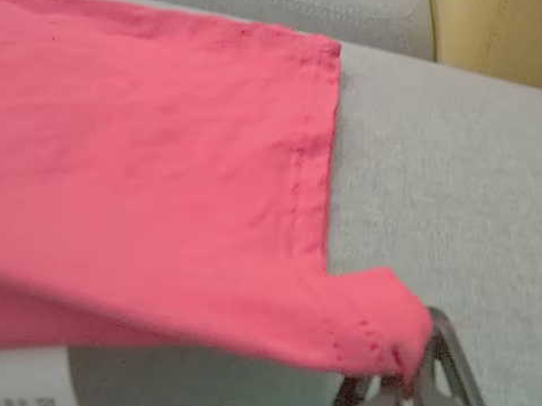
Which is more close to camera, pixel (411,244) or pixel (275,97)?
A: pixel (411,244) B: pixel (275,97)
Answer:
A
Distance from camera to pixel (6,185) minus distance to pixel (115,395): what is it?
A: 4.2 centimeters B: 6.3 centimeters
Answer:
A
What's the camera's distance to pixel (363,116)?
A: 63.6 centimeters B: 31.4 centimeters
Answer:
B
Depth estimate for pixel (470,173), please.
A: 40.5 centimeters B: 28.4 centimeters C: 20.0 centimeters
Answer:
B
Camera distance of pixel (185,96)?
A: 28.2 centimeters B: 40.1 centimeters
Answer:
A
